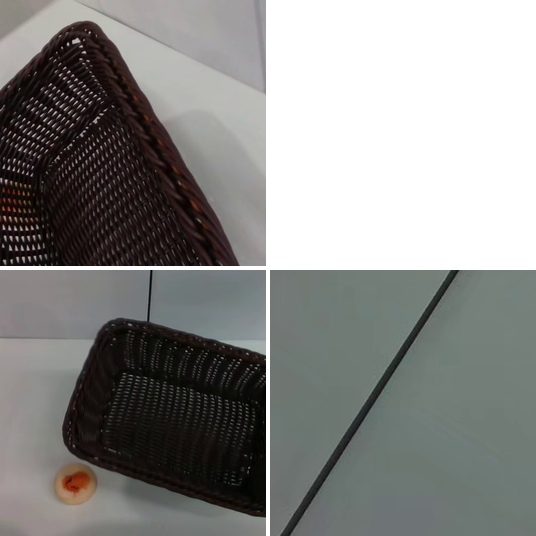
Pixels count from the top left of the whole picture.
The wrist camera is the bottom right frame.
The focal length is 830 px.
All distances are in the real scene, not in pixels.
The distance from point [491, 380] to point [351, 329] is 6.0 cm.
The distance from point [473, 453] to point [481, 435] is 0.8 cm.
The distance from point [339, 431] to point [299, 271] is 6.4 cm.
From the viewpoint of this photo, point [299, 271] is 32.0 cm away.
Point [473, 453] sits 32.6 cm from the camera.
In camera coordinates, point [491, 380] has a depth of 33.5 cm.
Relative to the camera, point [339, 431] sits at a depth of 31.1 cm.
